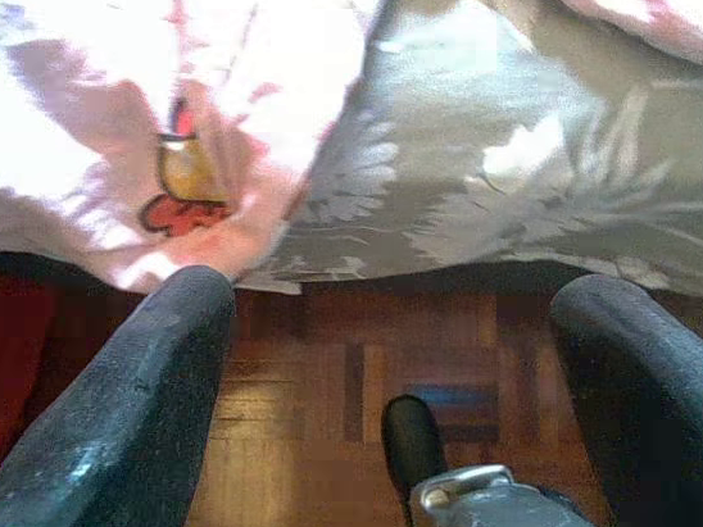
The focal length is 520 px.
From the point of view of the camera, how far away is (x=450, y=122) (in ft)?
0.913

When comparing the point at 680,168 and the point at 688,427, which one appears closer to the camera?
the point at 688,427

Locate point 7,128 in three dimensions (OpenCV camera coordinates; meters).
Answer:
(-0.179, -0.070, 0.267)

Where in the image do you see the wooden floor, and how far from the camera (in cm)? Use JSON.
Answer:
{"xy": [326, 417], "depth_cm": 68.1}

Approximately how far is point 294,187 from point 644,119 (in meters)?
0.194

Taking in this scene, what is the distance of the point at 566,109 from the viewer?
0.903 ft

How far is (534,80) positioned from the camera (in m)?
0.273

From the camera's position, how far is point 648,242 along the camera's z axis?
0.357m

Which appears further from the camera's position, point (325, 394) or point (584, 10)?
point (325, 394)

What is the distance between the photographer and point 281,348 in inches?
27.58

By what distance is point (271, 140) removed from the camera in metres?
0.226

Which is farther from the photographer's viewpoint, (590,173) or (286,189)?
(590,173)

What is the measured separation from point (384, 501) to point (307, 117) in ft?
1.888

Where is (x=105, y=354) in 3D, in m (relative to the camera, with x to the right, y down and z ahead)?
(-0.033, 0.012, 0.067)

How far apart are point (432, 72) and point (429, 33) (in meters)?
0.020

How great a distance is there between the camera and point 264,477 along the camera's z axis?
67.0 cm

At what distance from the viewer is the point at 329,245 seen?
0.373 m

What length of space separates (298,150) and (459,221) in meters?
0.137
